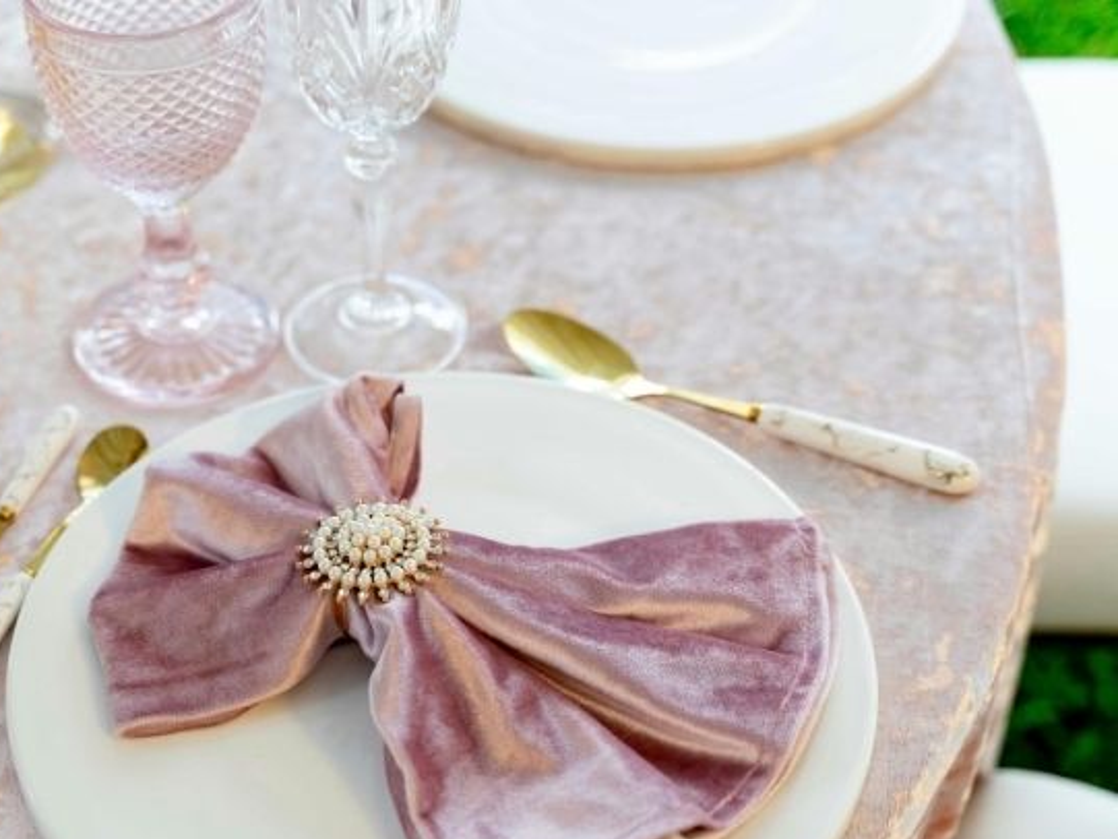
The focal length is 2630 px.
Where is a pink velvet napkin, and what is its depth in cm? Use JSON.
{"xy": [482, 658], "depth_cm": 83.9}
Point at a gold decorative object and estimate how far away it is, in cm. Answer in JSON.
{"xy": [373, 550], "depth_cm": 85.6}
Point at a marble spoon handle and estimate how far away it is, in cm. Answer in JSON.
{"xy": [873, 449], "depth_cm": 95.3}
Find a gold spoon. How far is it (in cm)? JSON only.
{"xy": [792, 424], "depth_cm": 96.5}
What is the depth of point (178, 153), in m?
0.961
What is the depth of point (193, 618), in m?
0.870
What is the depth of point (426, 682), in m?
0.835
